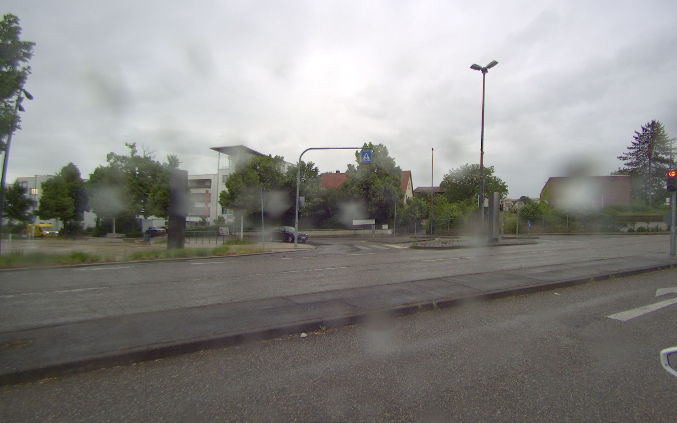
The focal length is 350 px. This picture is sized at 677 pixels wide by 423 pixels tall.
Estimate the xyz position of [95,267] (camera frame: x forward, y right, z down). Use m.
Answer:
(9.52, -6.73, 1.40)

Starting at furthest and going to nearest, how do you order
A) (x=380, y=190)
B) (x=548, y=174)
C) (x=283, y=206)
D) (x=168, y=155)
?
(x=548, y=174) > (x=283, y=206) > (x=380, y=190) > (x=168, y=155)

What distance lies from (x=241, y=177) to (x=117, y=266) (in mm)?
18841

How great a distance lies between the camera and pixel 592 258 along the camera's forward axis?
1076 centimetres

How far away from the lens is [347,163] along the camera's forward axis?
147ft

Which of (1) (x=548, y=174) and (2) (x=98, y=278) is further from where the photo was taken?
(1) (x=548, y=174)

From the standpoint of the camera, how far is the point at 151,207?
31127mm

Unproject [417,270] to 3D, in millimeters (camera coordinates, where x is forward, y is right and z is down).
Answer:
(9307, 2051, 1462)

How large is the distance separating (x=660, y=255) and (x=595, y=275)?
20.6ft

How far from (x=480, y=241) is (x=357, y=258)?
10.0m

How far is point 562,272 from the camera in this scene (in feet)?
27.0

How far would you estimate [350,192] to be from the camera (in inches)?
1815

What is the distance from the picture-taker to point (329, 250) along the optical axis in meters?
15.1

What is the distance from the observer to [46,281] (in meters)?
7.34

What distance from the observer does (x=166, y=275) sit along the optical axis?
8302mm

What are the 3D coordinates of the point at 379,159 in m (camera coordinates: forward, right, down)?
(43.08, 4.82, -6.52)

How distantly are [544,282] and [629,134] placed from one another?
263 feet

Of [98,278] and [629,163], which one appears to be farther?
[629,163]

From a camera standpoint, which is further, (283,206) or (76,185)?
(76,185)

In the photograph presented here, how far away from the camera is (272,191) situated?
49.2 m

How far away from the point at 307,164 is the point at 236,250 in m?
53.4

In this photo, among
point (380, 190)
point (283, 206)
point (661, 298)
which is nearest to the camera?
point (661, 298)

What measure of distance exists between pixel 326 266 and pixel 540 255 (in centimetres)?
835
